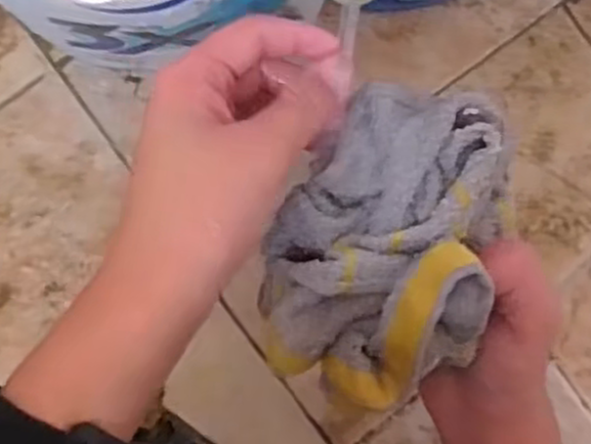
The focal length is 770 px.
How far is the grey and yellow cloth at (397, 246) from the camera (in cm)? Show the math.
Edge pixels: (383, 83), (383, 411)
Physical span ~ 13.4 cm
Apparent span = 411 - 83 = 328 px
Depth = focal length * physical span / apparent span = 770 * 13.4 / 328 = 31.5 cm
